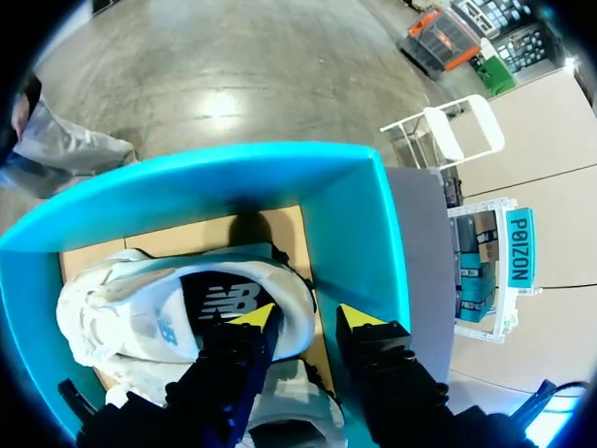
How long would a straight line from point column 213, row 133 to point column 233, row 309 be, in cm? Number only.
110.1
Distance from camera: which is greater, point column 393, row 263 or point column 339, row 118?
point column 339, row 118
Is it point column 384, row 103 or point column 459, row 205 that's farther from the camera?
point column 384, row 103
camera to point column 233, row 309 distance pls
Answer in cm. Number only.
15.7
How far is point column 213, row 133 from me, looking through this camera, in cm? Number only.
99.3
